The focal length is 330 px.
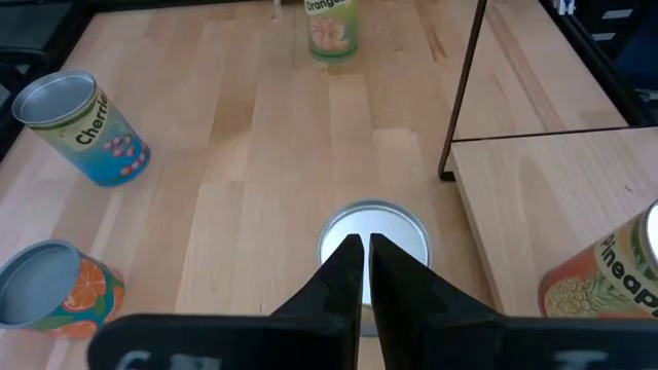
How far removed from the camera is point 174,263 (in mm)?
303

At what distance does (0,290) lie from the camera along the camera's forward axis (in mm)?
246

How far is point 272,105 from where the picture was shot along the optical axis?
412 millimetres

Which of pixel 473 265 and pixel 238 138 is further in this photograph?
pixel 238 138

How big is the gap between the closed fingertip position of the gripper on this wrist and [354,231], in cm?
9.7

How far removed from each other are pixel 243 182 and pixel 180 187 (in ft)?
0.220

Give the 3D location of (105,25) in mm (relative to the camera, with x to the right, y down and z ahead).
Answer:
(-369, -266, 536)

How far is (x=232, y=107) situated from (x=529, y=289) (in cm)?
36.2

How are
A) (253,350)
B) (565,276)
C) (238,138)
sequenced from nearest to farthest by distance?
(253,350) → (565,276) → (238,138)

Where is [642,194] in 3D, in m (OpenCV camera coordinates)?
(0.249, 0.005, 0.265)

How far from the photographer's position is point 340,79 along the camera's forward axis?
0.431 meters

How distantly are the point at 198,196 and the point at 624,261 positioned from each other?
13.12 inches

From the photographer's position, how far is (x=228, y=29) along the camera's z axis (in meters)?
0.511

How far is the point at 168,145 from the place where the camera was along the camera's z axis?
1.263ft

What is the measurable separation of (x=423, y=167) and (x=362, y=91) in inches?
5.21

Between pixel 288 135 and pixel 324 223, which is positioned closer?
pixel 324 223

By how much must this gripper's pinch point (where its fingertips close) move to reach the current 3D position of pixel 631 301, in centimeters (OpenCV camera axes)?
(12.8, 3.3, 4.2)

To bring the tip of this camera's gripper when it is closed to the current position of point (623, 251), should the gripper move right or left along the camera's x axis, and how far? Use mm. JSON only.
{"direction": "right", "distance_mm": 127}

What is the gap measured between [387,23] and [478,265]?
0.380 metres

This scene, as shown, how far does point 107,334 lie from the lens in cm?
3.5

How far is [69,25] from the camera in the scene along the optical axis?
50.7cm

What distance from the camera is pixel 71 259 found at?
249 millimetres

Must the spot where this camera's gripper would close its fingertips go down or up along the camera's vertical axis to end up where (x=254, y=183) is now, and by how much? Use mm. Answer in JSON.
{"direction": "up", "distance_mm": 24}

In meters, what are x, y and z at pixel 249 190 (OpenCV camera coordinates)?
(-0.085, 0.002, 0.344)

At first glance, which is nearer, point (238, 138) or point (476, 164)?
point (476, 164)

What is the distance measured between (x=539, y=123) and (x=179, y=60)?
18.79 inches

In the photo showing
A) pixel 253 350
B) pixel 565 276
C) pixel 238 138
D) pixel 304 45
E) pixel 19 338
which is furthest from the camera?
pixel 304 45
